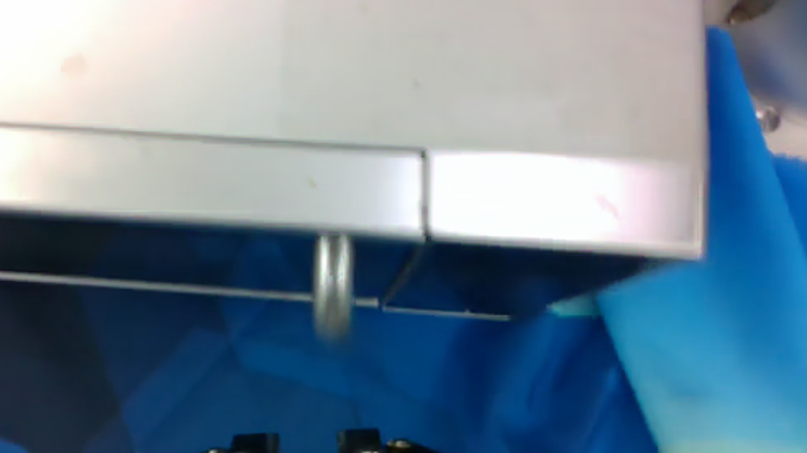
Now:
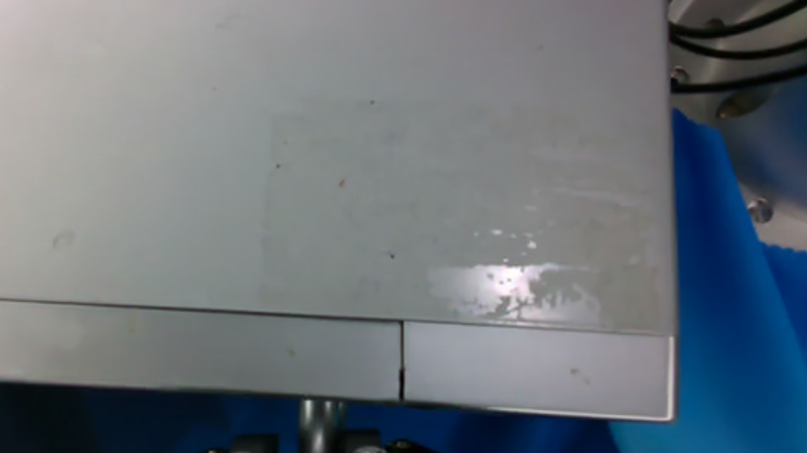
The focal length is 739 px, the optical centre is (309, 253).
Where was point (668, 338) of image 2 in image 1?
[696, 170]
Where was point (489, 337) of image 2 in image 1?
[514, 167]
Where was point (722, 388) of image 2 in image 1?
[724, 292]
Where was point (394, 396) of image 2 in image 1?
[417, 231]
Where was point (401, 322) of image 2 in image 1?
[424, 152]
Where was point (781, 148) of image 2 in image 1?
[791, 53]
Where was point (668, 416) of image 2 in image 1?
[696, 244]
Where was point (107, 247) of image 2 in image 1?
[118, 74]
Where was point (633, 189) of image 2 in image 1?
[666, 19]
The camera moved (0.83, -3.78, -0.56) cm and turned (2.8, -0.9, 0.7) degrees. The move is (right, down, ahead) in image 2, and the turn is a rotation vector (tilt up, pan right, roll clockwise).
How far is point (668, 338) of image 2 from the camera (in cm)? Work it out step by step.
Same point in image 1: (696, 170)
Lens distortion: small
With the camera's turn undone = (696, 170) rotated by (-2.8, 0.9, -0.7) degrees = (708, 201)
Disparity in y = 201 − 338 = -137 px
Pixels from centre = 201 − 253 = -52 px
Depth = (focal length × move down − pixels from centre × move ahead) ÷ disparity = (739 × (-3.78) − (-52) × (-0.56)) ÷ (-137) = (-2793.42 − 29.12) ÷ (-137) = -2822.54 ÷ (-137) = 20.6 cm
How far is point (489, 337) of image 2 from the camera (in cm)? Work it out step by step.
Same point in image 1: (514, 167)
Lens distortion: small
With the camera's turn undone = (514, 167) rotated by (-2.8, 0.9, -0.7) degrees = (525, 201)
Disparity in y = 201 − 337 = -136 px
Pixels from centre = 201 − 253 = -52 px
Depth = (focal length × move down − pixels from centre × move ahead) ÷ disparity = (739 × (-3.78) − (-52) × (-0.56)) ÷ (-136) = (-2793.42 − 29.12) ÷ (-136) = -2822.54 ÷ (-136) = 20.8 cm
